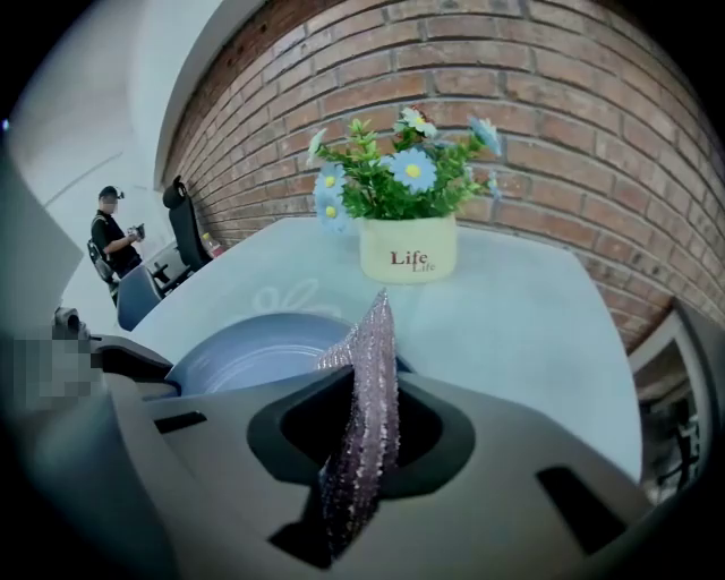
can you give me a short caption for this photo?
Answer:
a gripper with a glittery item works at a table decorated with potted flowers beside a brick wall.
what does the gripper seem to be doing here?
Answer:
handling a sparkly scrubber near a plate, maybe to clean it
What is the depth value of the plate near (255, 350)? Use a full sentence.
Answer:
Along the camera's viewing axis, the plate near (255, 350) is 0.144 metres out.
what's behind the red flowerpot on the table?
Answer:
the flowerpot is actually cream, and there's a brick wall behind it.
Distance of the point at (374, 181) from the lens? Use a full sentence.
Answer:
Looking through the camera, the point at (374, 181) is about 0.137 metres away.
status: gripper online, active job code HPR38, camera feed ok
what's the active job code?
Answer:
HPR38
